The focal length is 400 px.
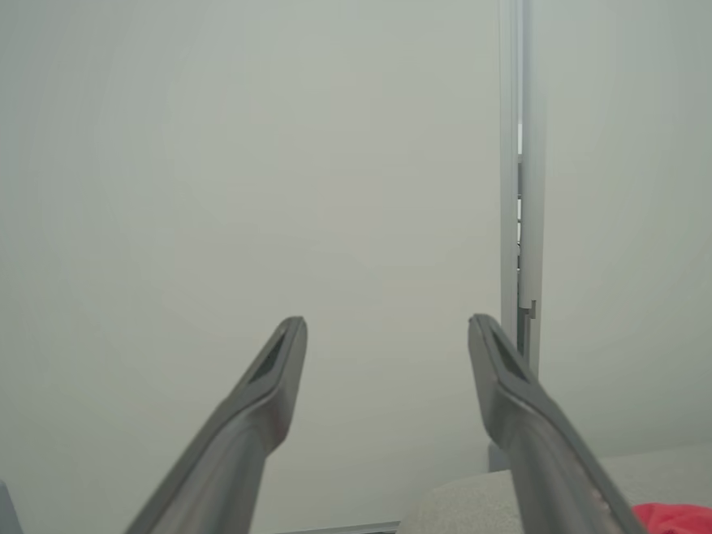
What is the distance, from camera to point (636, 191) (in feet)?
2.128

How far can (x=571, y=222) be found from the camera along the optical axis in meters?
0.659

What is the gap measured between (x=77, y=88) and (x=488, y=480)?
77.3cm

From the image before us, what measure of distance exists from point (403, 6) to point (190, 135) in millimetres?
379

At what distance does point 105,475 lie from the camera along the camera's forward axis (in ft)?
2.372

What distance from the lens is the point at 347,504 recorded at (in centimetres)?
74.6

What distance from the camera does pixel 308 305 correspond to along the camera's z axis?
675 millimetres

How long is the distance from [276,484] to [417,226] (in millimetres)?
527

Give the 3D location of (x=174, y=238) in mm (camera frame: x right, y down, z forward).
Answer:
(-289, -46, 650)

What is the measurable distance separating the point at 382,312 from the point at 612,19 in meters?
0.603

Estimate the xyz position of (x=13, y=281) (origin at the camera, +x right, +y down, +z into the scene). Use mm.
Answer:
(-547, 23, 655)

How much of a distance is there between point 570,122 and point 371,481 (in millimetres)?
719

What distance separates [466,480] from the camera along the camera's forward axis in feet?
1.463

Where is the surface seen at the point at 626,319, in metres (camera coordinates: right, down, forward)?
(0.487, 0.095, 0.690)

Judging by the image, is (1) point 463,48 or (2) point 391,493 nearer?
(1) point 463,48

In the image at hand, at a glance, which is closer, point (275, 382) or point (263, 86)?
point (275, 382)

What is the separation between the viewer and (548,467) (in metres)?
0.063

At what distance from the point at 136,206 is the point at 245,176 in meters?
0.175

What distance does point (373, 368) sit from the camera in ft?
2.293

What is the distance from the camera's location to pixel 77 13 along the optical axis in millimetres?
583
